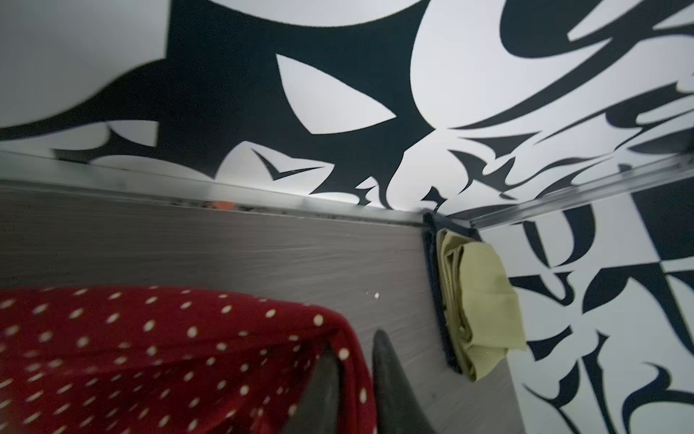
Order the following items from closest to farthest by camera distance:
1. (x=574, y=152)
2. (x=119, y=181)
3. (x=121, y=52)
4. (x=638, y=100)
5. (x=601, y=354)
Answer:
1. (x=121, y=52)
2. (x=119, y=181)
3. (x=638, y=100)
4. (x=574, y=152)
5. (x=601, y=354)

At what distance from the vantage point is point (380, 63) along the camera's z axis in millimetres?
177

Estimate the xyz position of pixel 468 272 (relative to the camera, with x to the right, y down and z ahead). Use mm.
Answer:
(209, 112, 447)

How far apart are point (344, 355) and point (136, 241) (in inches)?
9.14

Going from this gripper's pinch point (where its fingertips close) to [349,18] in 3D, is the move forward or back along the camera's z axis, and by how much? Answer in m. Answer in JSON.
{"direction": "forward", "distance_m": 0.051}

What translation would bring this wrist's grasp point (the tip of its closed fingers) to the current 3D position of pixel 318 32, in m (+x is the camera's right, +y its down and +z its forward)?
(-0.022, -0.153, 0.056)

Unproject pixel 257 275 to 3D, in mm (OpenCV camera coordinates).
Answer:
(-108, 70, 268)

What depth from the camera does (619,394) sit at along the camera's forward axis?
47.4 centimetres

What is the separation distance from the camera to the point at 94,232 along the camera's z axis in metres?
0.197

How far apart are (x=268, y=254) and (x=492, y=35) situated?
0.920 feet

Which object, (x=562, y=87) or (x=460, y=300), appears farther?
(x=460, y=300)

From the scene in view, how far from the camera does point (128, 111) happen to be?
18.1 centimetres

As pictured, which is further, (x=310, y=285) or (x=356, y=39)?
(x=310, y=285)

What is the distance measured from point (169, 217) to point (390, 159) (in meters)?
0.245

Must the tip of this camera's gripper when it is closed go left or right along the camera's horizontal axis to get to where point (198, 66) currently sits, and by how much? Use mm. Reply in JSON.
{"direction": "left", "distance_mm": 102}

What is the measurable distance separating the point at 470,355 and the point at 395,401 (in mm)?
415

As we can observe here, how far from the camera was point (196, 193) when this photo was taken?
10.43 inches

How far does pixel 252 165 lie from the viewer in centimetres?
26.9

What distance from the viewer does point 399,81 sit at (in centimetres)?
19.6

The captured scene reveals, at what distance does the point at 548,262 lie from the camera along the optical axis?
0.577 metres

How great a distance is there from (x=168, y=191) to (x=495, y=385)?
2.149 feet

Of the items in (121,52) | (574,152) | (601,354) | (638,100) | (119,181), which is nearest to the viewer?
(121,52)

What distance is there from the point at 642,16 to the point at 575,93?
3.03 inches

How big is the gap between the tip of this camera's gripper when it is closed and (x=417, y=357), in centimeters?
35.3

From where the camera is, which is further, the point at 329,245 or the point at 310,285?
the point at 329,245

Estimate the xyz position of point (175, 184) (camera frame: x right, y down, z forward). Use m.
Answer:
(-0.191, -0.023, 0.256)

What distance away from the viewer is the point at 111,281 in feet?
0.639
